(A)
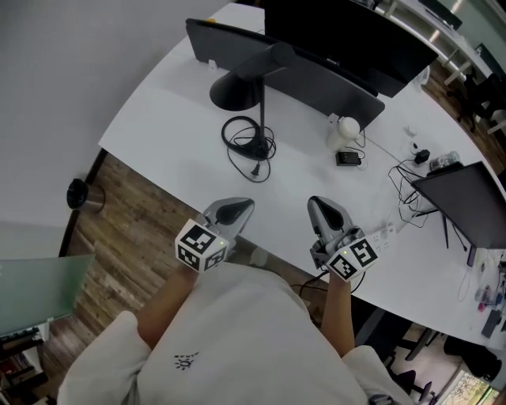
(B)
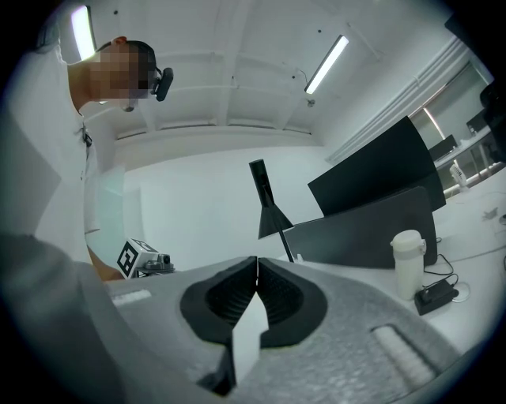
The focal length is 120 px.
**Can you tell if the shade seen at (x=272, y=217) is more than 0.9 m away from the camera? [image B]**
No.

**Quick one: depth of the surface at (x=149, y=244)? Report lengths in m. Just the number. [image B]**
1.23

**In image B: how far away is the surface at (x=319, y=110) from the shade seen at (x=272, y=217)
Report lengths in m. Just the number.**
3.88

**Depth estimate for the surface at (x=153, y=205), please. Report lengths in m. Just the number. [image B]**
1.40

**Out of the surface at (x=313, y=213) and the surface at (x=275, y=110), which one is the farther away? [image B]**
surface at (x=275, y=110)

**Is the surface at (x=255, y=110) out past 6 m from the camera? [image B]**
No.

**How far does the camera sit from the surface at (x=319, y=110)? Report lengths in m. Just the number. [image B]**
2.64

